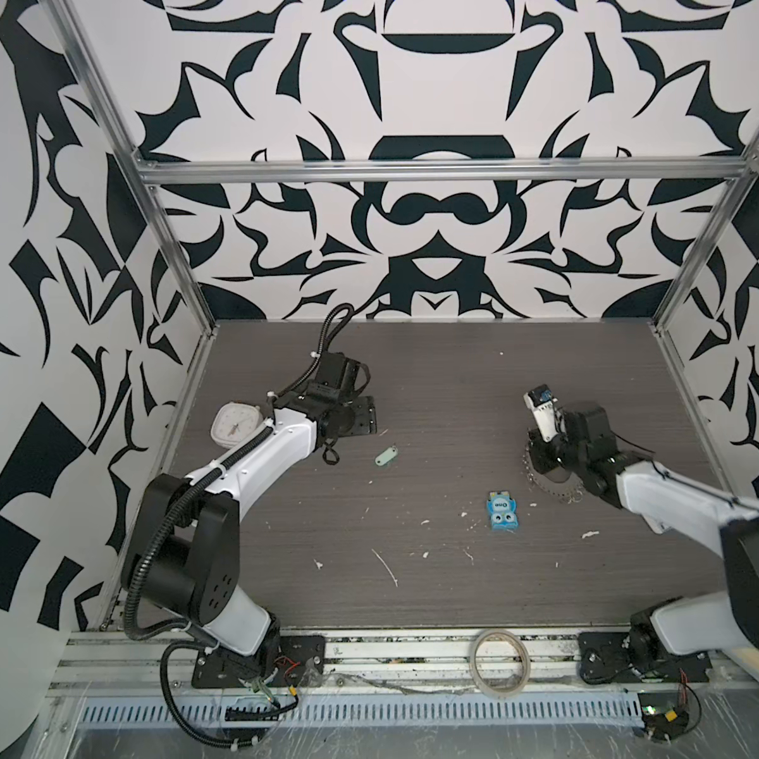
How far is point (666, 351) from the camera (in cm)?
123.1
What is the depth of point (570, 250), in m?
1.129
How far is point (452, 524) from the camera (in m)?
0.902
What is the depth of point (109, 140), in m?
0.877
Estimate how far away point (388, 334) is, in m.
1.249
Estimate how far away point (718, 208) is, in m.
1.012
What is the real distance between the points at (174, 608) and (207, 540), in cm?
7.5
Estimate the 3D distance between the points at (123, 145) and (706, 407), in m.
1.344
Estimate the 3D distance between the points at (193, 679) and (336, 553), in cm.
27.8
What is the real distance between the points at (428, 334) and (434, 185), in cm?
37.9
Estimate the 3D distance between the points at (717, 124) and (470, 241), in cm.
51.2
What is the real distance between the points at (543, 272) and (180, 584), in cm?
100.5
